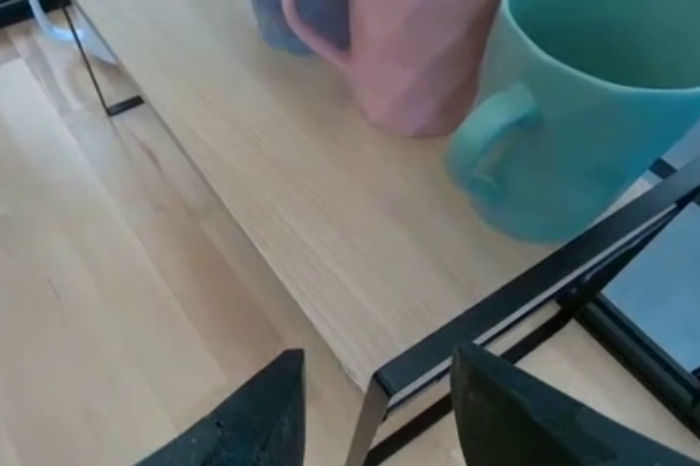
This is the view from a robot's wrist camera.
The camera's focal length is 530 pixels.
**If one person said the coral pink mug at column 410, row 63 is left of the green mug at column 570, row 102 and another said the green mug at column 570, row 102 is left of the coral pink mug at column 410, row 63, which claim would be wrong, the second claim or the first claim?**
the second claim

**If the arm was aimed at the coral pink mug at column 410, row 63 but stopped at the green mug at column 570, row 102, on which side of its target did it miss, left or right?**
right

